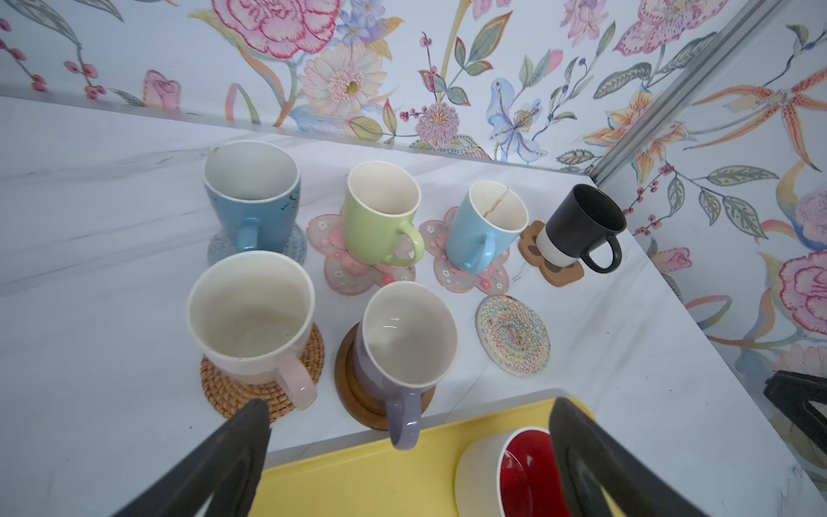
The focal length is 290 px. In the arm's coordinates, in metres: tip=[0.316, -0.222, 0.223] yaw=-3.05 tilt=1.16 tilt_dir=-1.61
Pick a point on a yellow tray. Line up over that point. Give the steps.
Yellow tray: at (366, 480)
Where the gripper would land: (337, 471)
Offset right in the picture ≈ 0.027 m
Offset up in the picture ≈ -0.006 m
Picture right, in the arm's axes = (cos(yaw), sin(yaw)) = (cos(-3.05), sin(-3.05)) = (-0.996, -0.091)
Picture up, in the arm's axes = (-sin(yaw), cos(yaw)) = (0.091, -0.996)
Move = offset right × picture right + offset up × picture up = 0.027 × (-0.996, -0.091) + (-0.006) × (0.091, -0.996) = (-0.027, 0.004) m
New position = tip + move = (0.316, -0.222) + (-0.027, 0.004) = (0.289, -0.218) m
Distance to move = √((-0.027)² + 0.004²) = 0.027 m
Lined up before moving (within 0.02 m)? 0.027 ≥ 0.02, so no
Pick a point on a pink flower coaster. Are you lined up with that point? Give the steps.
Pink flower coaster: at (492, 282)
Where the gripper would land: (337, 471)
Offset right in the picture ≈ 0.195 m
Offset up in the picture ≈ 0.214 m
Picture right, in the arm's axes = (cos(yaw), sin(yaw)) = (cos(-3.05), sin(-3.05)) = (-0.996, -0.091)
Picture up, in the arm's axes = (-sin(yaw), cos(yaw)) = (0.091, -0.996)
Move = offset right × picture right + offset up × picture up = 0.195 × (-0.996, -0.091) + 0.214 × (0.091, -0.996) = (-0.175, -0.231) m
New position = tip + move = (0.316, -0.222) + (-0.175, -0.231) = (0.141, -0.453) m
Distance to move = √((-0.175)² + (-0.231)²) = 0.290 m
Lined up (within 0.02 m)? 0.290 ≥ 0.02, so no
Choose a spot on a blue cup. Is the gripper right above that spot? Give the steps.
Blue cup: at (251, 171)
Where the gripper would land: (337, 471)
Offset right in the picture ≈ -0.127 m
Offset up in the picture ≈ 0.224 m
Picture right, in the arm's axes = (cos(yaw), sin(yaw)) = (cos(-3.05), sin(-3.05)) = (-0.996, -0.091)
Picture up, in the arm's axes = (-sin(yaw), cos(yaw)) = (0.091, -0.996)
Move = offset right × picture right + offset up × picture up = -0.127 × (-0.996, -0.091) + 0.224 × (0.091, -0.996) = (0.147, -0.212) m
New position = tip + move = (0.316, -0.222) + (0.147, -0.212) = (0.463, -0.434) m
Distance to move = √(0.147² + (-0.212)²) = 0.258 m
Lined up (within 0.02 m)? 0.258 ≥ 0.02, so no
